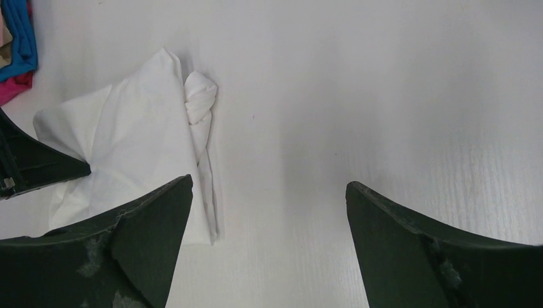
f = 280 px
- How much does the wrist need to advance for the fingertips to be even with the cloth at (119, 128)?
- I'd say 15.3 centimetres.
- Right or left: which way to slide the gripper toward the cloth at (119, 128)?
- For the cloth at (119, 128), it's left.
